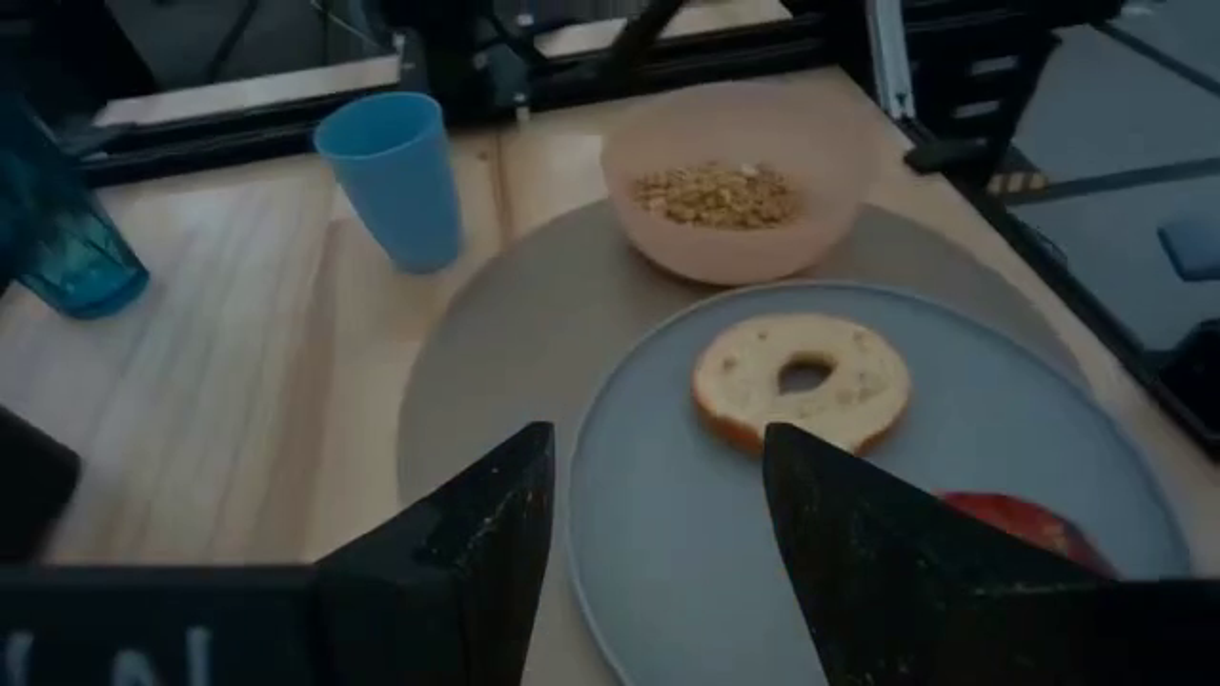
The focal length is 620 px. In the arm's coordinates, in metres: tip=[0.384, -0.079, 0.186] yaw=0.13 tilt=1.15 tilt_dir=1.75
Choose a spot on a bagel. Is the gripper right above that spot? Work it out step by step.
Bagel: pixel (845, 410)
Where the gripper would land: below the picture
Error right in the picture ≈ 0.089 m
Error up in the picture ≈ 0.134 m
Picture right, in the arm's axes = (cos(yaw), sin(yaw)) = (cos(0.13), sin(0.13)) = (0.992, 0.130)
Picture up, in the arm's axes = (-sin(yaw), cos(yaw)) = (-0.130, 0.992)
Move = error right * picture right + error up * picture up = 0.089 * (0.992, 0.130) + 0.134 * (-0.130, 0.992) = (0.071, 0.144) m
New position = tip + move = (0.384, -0.079) + (0.071, 0.144) = (0.455, 0.065) m
Distance to move = sqrt(0.071^2 + 0.144^2) = 0.161 m
Lined up (within 0.02 m)? 0.161 >= 0.02, so no
